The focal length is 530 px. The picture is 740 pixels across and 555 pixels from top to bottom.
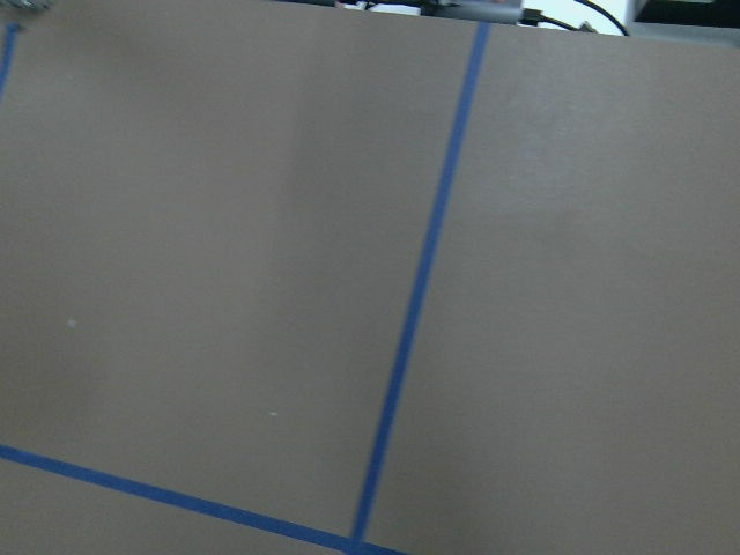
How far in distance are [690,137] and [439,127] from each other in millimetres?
182

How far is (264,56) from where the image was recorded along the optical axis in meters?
0.370

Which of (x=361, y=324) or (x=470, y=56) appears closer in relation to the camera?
(x=361, y=324)

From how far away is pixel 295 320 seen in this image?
35.1cm

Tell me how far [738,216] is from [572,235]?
12.4 centimetres

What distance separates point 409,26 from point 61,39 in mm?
239

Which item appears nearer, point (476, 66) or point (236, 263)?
point (236, 263)

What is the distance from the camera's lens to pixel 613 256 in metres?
0.370

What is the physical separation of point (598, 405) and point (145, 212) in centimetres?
32.9

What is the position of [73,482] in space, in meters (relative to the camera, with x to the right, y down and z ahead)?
(-0.185, 0.130, 0.332)

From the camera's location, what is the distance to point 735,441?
14.23 inches

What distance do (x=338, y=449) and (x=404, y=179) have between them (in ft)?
0.605

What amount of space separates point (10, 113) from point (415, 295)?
11.66 inches

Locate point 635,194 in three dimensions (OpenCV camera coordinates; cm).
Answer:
(18.7, -5.7, 37.6)

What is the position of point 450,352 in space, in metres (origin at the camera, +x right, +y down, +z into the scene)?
(0.053, 0.051, 0.355)

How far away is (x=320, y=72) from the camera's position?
371 mm

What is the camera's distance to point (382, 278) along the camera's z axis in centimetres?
35.7

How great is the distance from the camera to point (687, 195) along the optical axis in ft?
1.243

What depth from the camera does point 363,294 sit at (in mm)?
355

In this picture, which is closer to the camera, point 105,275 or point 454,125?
point 105,275

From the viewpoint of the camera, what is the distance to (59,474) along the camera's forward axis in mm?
332
